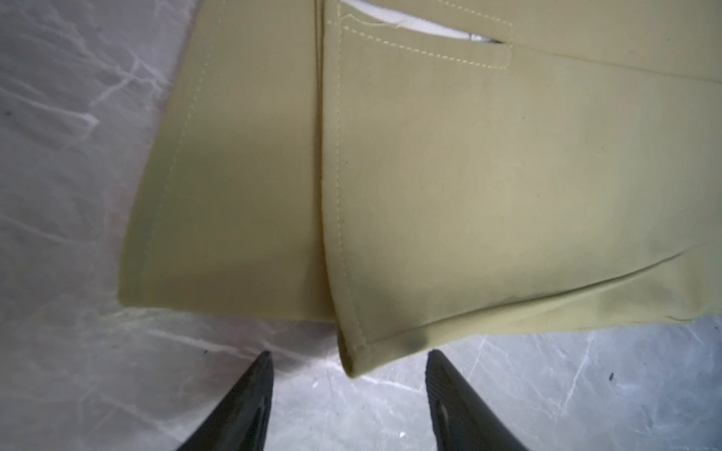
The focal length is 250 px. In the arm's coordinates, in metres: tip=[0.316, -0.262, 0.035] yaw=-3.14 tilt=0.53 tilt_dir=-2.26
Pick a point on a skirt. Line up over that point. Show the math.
Skirt: at (430, 176)
Spot straight below the gripper: (342, 345)
Error right in the picture ≈ 0.037 m
Error up in the picture ≈ 0.068 m
Picture right, in the arm's axes = (cos(yaw), sin(yaw)) = (cos(-3.14), sin(-3.14)) = (-1.000, -0.002)
Picture up, in the arm's axes = (-sin(yaw), cos(yaw)) = (0.002, -1.000)
Move = error right × picture right + error up × picture up = 0.037 × (-1.000, -0.002) + 0.068 × (0.002, -1.000) = (-0.037, -0.068) m
Target = tip + move = (0.316, -0.262) + (-0.037, -0.068) = (0.279, -0.330) m
Length of the move = √((-0.037)² + (-0.068)²) = 0.077 m
Lined up to begin with (within 0.02 m)? 0.077 ≥ 0.02, so no
